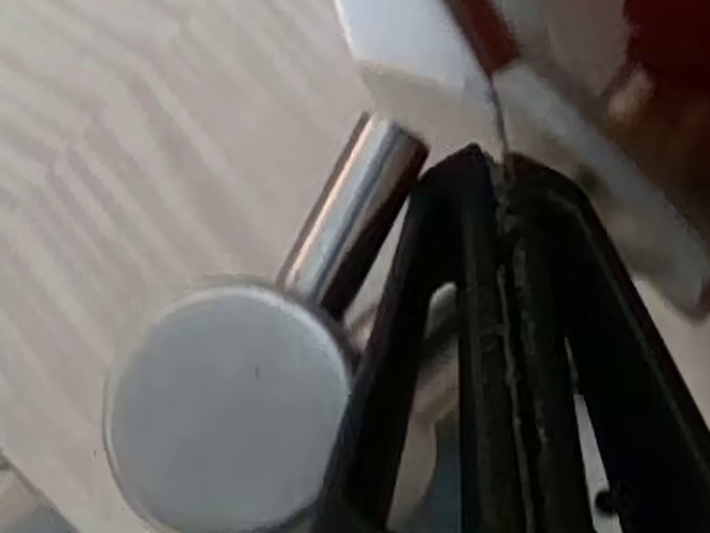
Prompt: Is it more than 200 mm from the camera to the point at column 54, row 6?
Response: yes

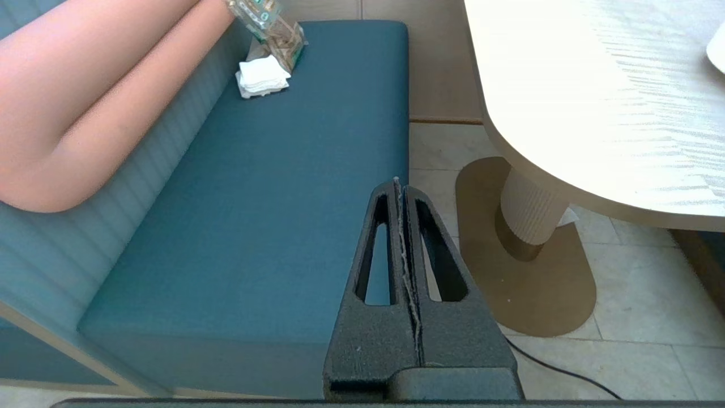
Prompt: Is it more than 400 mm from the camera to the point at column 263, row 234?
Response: yes

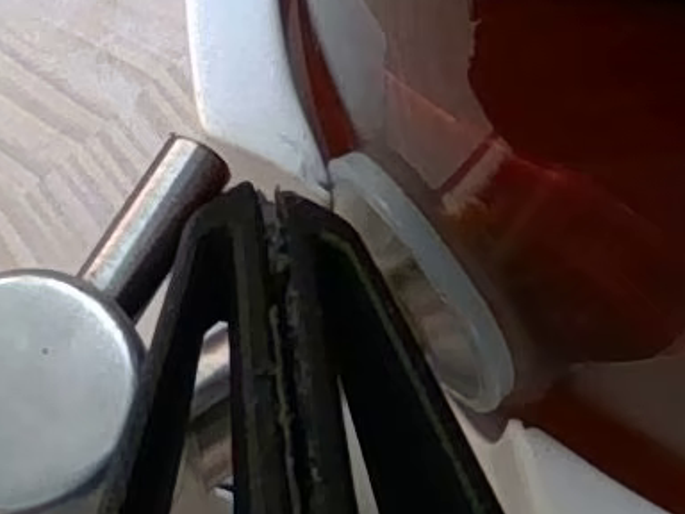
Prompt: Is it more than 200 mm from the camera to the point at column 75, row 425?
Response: no

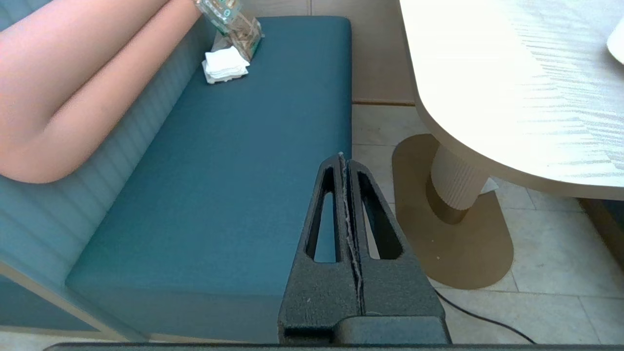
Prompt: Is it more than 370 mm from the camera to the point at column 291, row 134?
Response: yes

